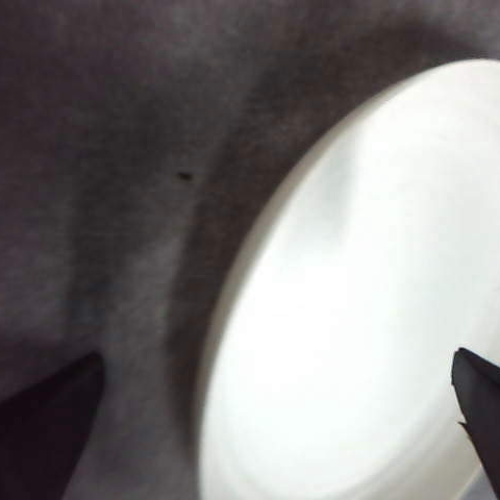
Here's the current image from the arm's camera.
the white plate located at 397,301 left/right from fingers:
5 centimeters right.
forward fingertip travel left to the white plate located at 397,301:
7 centimeters.
